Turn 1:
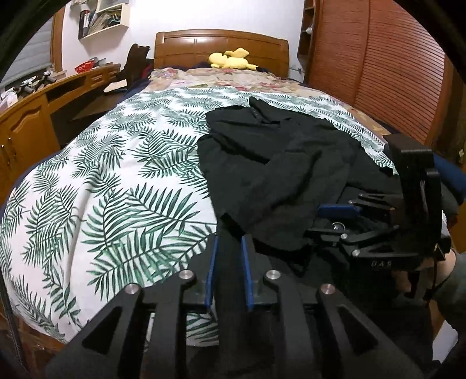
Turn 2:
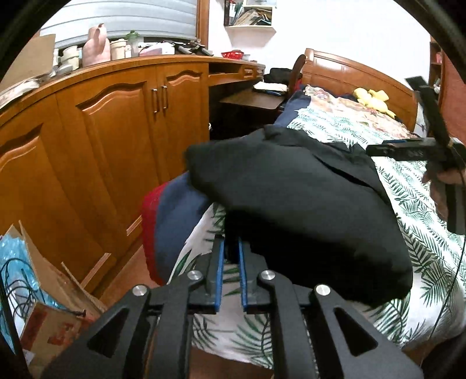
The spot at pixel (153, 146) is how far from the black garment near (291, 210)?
Around 0.670 metres, point to point.
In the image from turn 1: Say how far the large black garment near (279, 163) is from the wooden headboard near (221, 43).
My estimate is 1.858 metres.
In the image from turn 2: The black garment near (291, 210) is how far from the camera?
Its depth is about 0.125 metres.
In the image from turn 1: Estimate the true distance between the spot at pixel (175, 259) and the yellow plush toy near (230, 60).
Close to 1.784 metres.
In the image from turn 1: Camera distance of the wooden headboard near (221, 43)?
The depth is 1.347 metres.
